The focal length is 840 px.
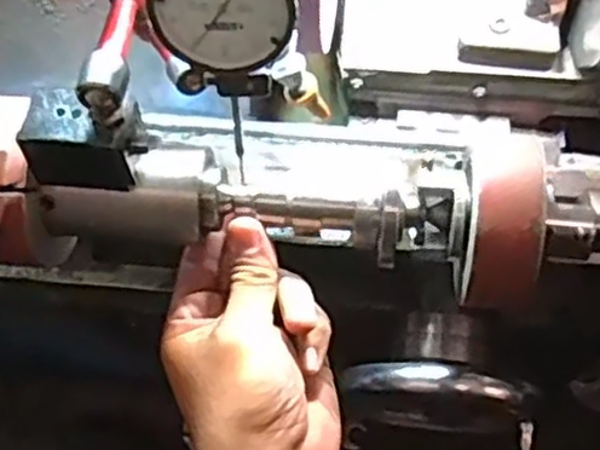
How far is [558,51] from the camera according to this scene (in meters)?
0.51

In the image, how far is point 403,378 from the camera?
18.93 inches

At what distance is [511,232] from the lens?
359mm

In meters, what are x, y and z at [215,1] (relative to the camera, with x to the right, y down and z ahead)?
(-0.032, -0.085, 0.320)

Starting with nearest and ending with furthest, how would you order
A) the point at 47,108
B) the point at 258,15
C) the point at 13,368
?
1. the point at 258,15
2. the point at 47,108
3. the point at 13,368

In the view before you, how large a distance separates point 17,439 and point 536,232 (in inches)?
32.75

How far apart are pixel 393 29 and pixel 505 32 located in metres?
0.07

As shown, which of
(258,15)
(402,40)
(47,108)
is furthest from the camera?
(402,40)

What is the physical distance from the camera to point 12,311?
101.6cm

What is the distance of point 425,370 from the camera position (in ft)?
1.56

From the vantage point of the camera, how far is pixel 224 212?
0.41 metres

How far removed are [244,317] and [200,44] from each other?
13.0cm

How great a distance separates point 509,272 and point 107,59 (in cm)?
19.6

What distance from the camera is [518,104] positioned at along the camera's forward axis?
21.83 inches

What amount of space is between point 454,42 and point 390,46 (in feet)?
0.14

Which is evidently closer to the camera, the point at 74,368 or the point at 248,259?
the point at 248,259

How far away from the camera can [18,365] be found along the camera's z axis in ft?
3.34

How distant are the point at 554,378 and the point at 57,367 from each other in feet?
1.90

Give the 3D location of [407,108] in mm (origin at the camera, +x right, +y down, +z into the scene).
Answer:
(74, -81, 577)

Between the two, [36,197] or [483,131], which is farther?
[483,131]

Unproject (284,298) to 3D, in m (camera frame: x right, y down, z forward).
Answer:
(-0.007, 0.035, 0.401)

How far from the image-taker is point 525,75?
530mm
